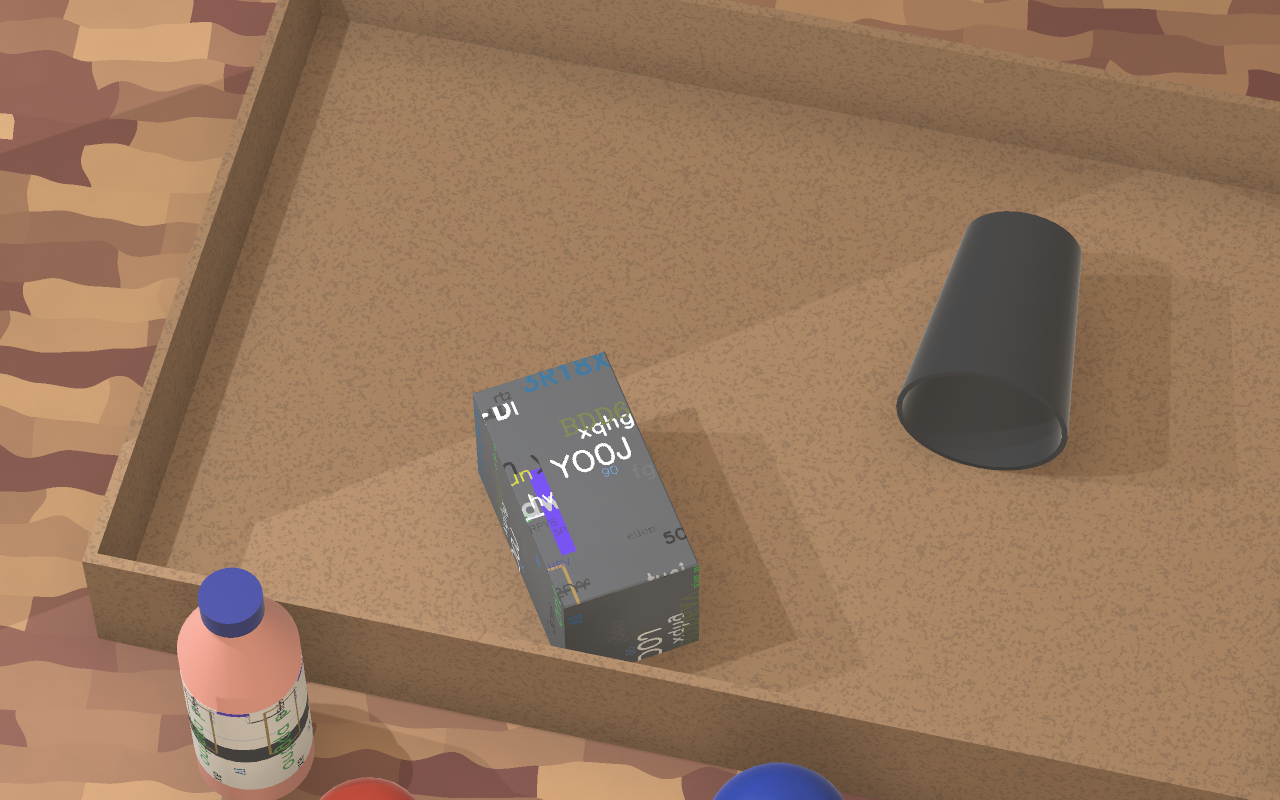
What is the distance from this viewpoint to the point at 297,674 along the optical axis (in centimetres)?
221.1

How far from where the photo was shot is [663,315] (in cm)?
242.5

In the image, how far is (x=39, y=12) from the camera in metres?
2.54

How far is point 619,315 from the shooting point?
2425mm

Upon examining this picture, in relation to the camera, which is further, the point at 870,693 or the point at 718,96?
the point at 718,96

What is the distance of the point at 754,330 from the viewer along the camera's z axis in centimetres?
242.0

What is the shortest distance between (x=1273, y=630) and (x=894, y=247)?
0.29m

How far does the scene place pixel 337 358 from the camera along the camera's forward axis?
2.41m

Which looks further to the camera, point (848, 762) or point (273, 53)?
point (273, 53)

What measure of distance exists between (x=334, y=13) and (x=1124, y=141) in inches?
16.88

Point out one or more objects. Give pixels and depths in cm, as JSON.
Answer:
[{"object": "box", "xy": [587, 513], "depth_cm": 227.4}]

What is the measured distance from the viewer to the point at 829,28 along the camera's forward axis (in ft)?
7.99

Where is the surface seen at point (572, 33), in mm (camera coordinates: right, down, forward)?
(-36, -194, 2490)

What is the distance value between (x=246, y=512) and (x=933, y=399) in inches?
13.80

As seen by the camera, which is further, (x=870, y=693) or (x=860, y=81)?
(x=860, y=81)

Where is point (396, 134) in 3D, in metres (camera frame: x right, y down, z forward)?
(-0.129, -0.140, 2.488)

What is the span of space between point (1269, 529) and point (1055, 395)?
134 millimetres

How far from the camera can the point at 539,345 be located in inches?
95.12
